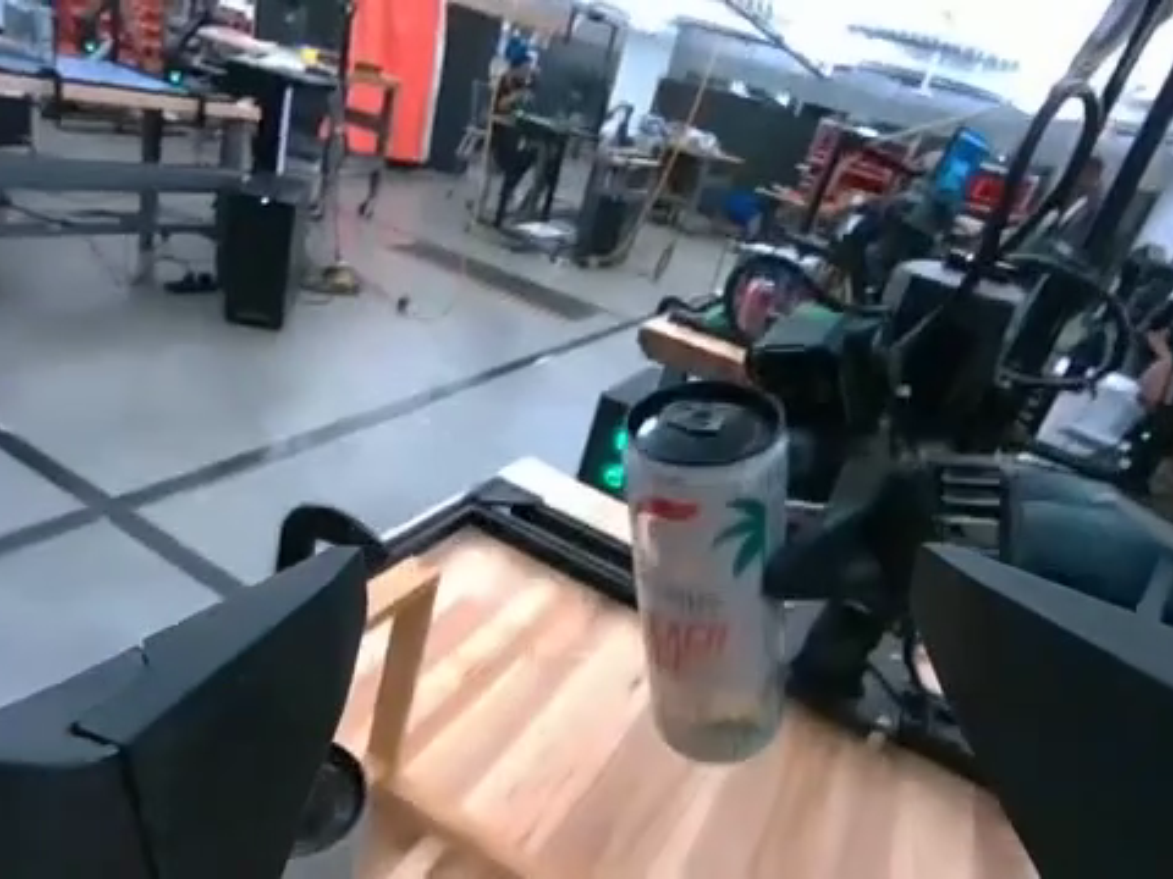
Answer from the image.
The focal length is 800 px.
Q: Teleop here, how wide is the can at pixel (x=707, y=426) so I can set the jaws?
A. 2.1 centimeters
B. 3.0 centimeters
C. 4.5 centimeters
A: C
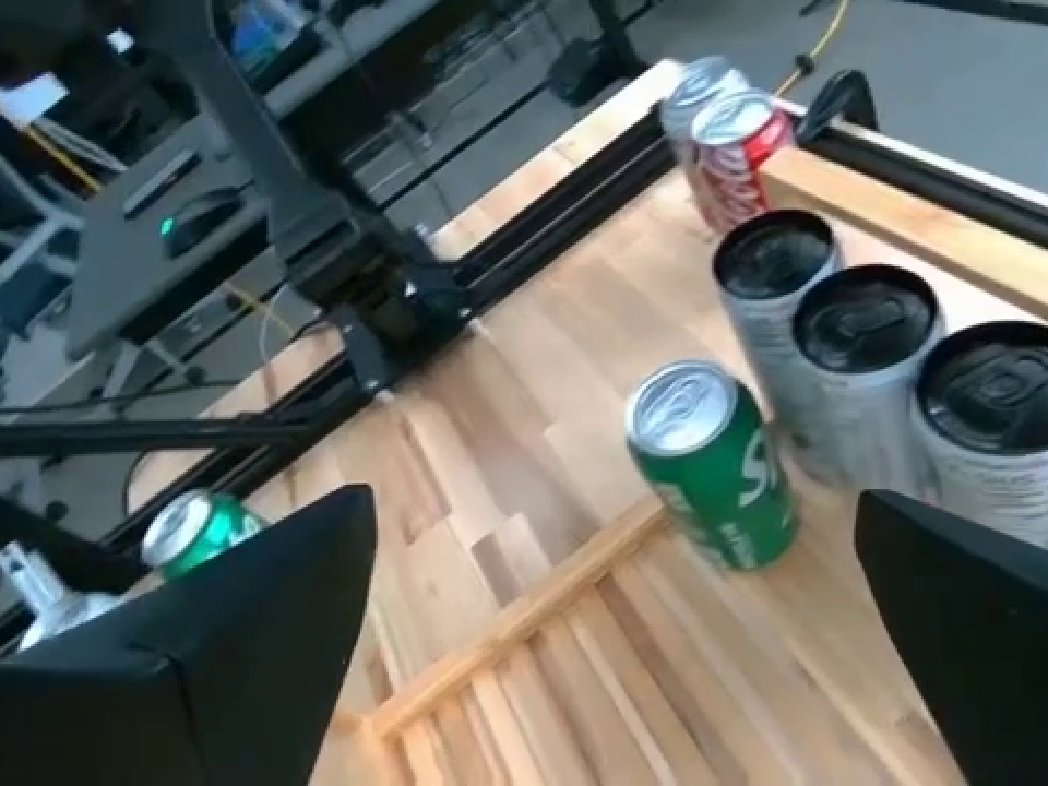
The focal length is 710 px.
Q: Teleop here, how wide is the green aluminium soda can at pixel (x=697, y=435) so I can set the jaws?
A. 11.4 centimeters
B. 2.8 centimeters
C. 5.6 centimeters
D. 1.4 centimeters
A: C
